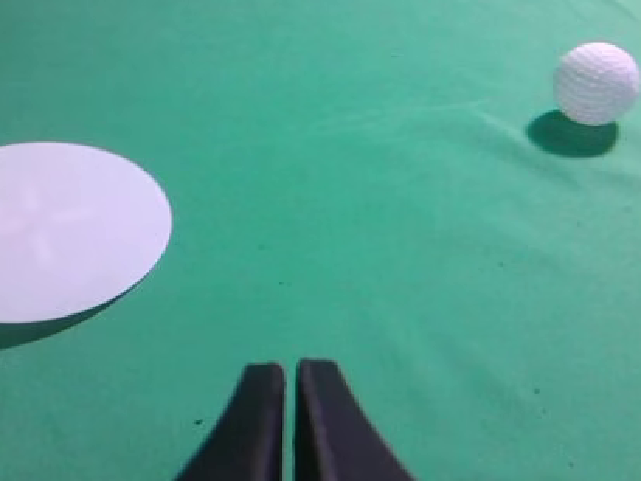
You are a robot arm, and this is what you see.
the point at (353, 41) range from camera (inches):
18.6
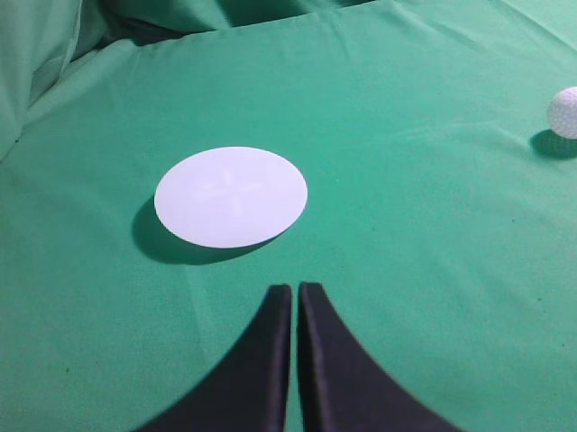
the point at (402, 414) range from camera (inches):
2.5
